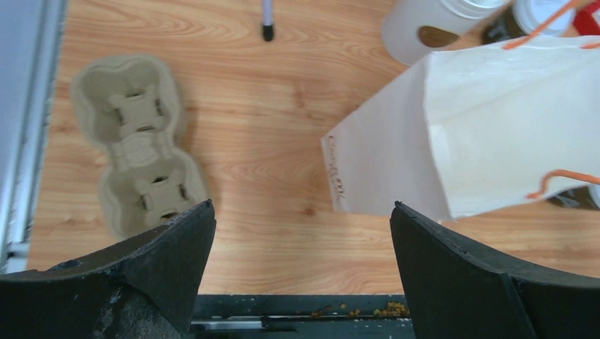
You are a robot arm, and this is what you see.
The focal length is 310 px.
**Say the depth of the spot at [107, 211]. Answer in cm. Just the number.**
32

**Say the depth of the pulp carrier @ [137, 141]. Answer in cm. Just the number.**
33

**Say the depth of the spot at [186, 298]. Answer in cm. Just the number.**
11

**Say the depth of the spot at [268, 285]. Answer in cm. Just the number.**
42

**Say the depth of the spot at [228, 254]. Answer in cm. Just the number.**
41

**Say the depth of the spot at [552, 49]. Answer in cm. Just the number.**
23

